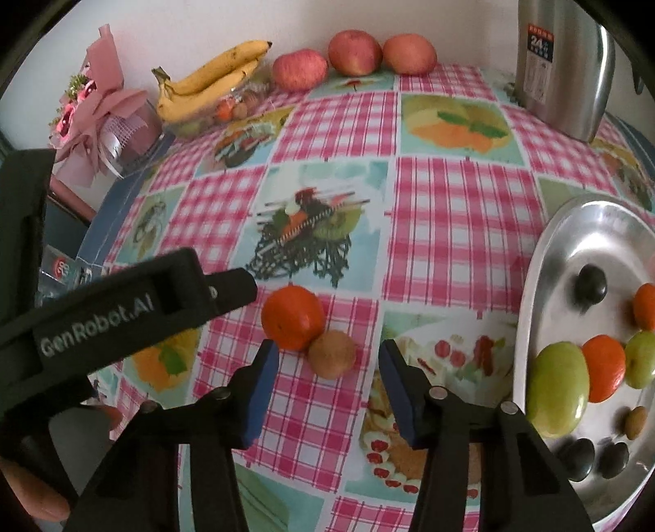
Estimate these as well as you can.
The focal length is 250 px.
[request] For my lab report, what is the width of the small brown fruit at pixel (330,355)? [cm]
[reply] 2.6 cm.
